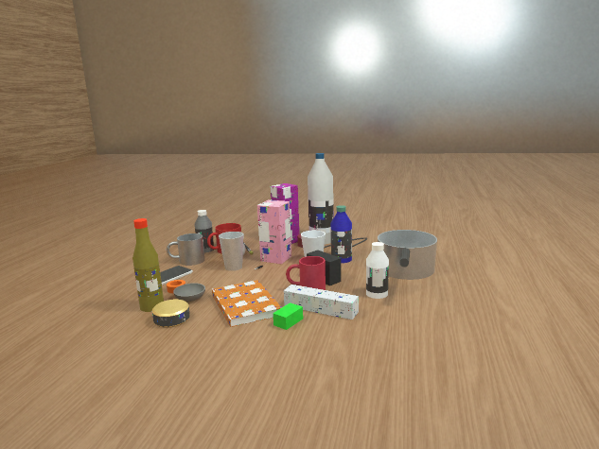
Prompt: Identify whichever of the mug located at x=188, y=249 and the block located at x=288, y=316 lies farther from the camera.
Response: the mug

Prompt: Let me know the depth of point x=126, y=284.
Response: 4.3 ft

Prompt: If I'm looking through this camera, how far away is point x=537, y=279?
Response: 4.1 ft

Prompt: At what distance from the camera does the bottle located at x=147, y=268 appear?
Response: 3.6 ft

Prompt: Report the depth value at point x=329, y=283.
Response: 4.1 ft

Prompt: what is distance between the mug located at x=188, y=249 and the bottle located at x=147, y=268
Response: 1.0 ft

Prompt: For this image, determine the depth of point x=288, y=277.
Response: 4.0 ft

